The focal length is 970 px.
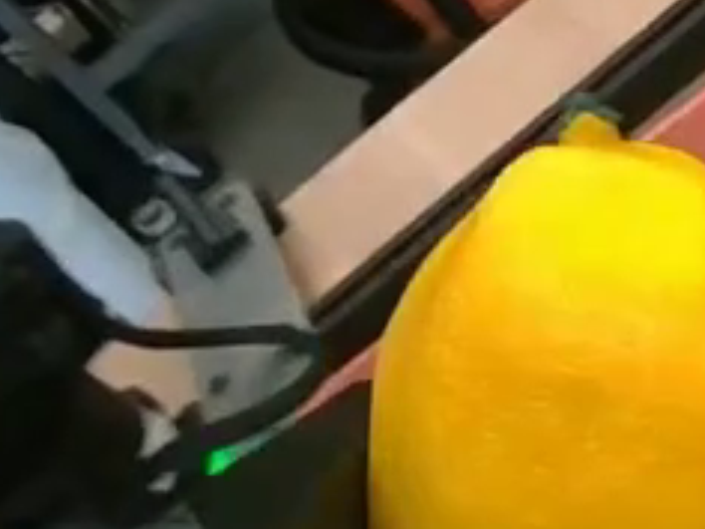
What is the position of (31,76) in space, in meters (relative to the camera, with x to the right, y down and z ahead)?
(-0.749, -0.450, 2.462)

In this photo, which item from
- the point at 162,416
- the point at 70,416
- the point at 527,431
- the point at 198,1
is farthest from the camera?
the point at 198,1

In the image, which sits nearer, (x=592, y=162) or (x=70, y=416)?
(x=592, y=162)

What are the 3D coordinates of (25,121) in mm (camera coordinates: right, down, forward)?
(-751, -338, 2427)

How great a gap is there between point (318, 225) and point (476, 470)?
14.41 inches

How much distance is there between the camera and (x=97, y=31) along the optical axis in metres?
2.686

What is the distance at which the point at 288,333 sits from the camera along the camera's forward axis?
358 mm

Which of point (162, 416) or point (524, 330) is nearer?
point (524, 330)

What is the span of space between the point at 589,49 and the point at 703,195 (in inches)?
12.98

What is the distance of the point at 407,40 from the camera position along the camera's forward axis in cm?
184.7

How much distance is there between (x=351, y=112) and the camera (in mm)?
2168

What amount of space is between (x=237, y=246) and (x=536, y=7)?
6.96 inches

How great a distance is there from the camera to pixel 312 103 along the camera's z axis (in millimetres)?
2320

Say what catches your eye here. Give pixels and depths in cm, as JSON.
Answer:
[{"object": "yellow lemon-like fruit", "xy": [604, 455], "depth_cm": 7.5}]

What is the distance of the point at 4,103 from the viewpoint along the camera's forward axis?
7.900 ft

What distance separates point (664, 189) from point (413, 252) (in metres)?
0.286

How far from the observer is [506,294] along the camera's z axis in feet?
0.261

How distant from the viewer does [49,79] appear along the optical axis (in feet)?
8.126
